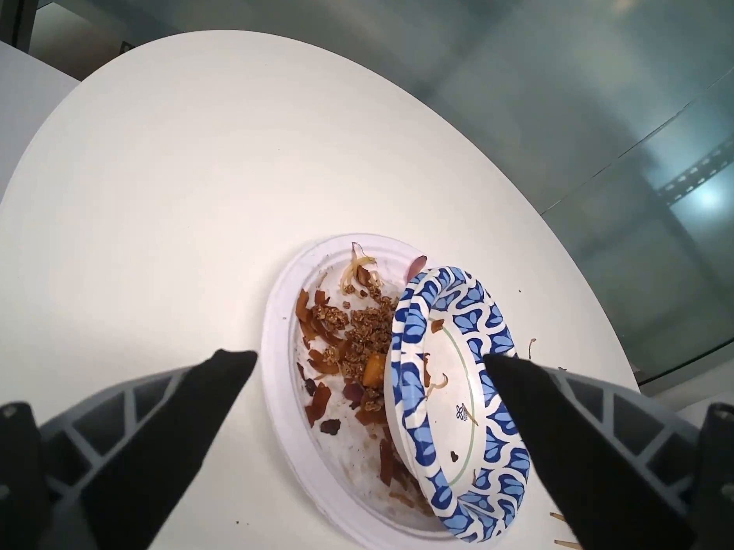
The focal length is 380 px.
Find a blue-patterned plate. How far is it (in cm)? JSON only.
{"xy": [455, 436], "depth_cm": 29.0}
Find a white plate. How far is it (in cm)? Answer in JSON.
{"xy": [334, 468], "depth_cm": 21.9}
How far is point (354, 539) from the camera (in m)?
0.19
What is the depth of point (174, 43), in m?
0.35
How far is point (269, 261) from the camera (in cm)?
28.5
